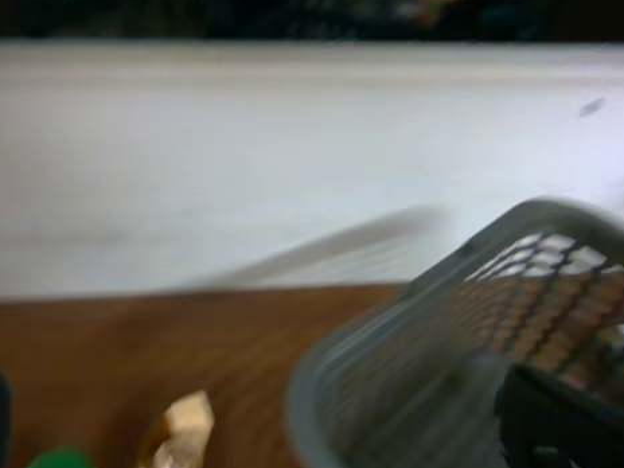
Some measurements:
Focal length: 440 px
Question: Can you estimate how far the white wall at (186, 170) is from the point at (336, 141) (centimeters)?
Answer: 20.1

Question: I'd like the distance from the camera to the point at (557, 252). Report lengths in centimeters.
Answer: 54.1

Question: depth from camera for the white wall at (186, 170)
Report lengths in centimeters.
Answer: 56.6

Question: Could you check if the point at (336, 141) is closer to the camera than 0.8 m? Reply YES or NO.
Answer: YES

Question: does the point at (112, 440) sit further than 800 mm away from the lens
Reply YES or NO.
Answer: NO

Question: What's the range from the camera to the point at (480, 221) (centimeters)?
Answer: 71.9

